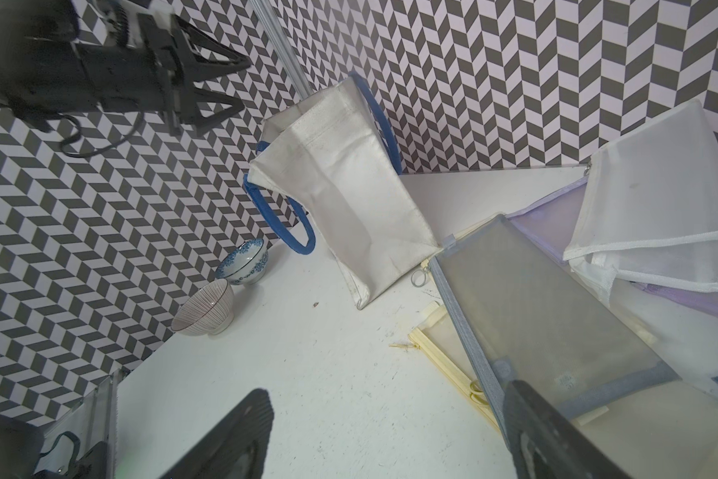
The horizontal offset in the image from the tool tip to the canvas bag at (324, 161) is 57mm to the left.
Depth-wise, along the approach, the canvas bag at (324, 161) lies in front of the fingers by 268mm.
Per the wrist feed, pointing the jaws at the canvas bag at (324, 161) needs a move up.
